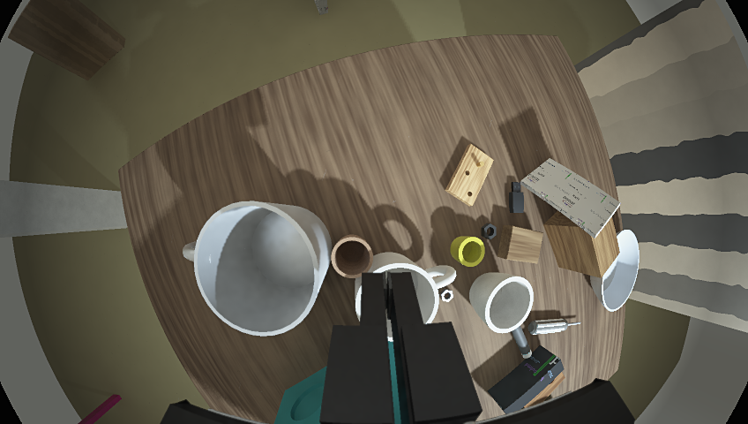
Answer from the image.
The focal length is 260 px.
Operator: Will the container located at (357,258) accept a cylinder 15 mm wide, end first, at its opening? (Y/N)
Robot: Y
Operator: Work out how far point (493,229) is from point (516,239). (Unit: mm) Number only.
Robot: 30
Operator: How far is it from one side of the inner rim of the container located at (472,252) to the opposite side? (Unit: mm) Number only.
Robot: 23
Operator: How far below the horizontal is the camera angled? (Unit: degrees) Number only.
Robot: 85
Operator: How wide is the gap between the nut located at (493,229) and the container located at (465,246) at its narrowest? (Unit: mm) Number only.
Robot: 14
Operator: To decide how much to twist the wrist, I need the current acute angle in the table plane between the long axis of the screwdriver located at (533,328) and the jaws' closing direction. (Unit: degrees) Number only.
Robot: 10
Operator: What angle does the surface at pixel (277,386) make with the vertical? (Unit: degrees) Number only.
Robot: 90
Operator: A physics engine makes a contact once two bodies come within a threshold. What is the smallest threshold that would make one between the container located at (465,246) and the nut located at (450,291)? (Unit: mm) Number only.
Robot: 34
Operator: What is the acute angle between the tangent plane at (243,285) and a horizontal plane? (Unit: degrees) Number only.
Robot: 90
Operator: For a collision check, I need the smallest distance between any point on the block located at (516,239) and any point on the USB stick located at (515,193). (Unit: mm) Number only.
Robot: 16
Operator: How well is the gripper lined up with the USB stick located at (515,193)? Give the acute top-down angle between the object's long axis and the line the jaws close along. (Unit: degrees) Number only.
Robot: 90
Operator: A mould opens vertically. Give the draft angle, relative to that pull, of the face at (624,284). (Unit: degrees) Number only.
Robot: 27
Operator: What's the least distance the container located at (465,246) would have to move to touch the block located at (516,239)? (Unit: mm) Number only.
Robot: 35
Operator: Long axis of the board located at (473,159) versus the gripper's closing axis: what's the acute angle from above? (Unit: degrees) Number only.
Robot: 60
